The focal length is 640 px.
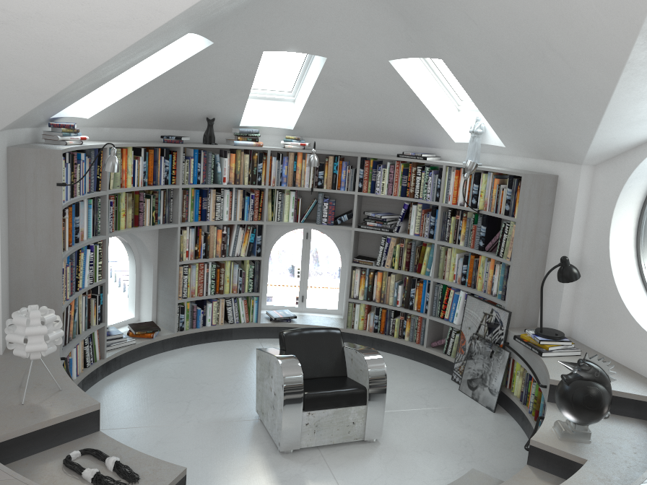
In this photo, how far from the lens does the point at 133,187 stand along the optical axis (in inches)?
225

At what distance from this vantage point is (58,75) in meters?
3.27

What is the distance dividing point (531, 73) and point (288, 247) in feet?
92.6

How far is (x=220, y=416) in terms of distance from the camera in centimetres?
510

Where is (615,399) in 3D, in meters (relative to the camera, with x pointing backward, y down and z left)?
(-4.47, 1.08, -2.02)

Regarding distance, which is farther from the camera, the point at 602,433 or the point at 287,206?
the point at 287,206

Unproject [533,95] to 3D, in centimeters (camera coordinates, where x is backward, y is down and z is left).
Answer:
(-460, -105, -151)

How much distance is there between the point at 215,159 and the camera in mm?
6348

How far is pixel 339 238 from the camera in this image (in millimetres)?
7115

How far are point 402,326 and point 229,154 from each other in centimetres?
252

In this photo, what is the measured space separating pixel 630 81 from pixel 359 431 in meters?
3.00

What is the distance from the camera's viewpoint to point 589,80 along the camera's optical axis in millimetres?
3887

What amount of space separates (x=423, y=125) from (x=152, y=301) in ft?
10.7

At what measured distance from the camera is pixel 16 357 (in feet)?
13.8

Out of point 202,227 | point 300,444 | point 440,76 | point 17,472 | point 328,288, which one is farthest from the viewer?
point 328,288

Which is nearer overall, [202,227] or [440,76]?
[440,76]

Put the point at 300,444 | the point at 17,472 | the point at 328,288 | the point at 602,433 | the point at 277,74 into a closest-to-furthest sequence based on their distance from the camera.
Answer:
the point at 17,472 < the point at 602,433 < the point at 300,444 < the point at 277,74 < the point at 328,288

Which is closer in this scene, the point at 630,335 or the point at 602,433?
the point at 602,433

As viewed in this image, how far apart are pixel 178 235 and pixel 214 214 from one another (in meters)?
0.48

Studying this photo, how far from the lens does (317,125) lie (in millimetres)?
6682

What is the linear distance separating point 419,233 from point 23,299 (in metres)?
3.73

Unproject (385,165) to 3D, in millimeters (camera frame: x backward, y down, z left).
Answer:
(-6663, -801, -642)

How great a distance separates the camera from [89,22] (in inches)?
110
